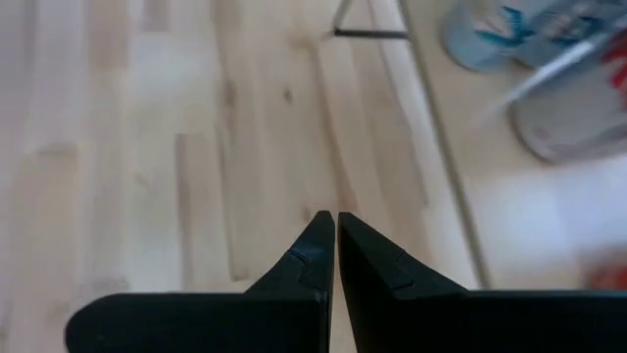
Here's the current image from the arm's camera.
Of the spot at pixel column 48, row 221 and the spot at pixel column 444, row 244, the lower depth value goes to the spot at pixel column 48, row 221.
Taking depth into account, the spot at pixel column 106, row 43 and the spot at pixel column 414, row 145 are 14.6 inches apart.
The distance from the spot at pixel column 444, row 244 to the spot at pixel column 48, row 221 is 15.6 inches.
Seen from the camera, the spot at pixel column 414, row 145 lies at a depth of 15.6 inches.
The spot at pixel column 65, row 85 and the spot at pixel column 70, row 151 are 2.8 inches apart.
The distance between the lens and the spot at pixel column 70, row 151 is 11.8 inches.
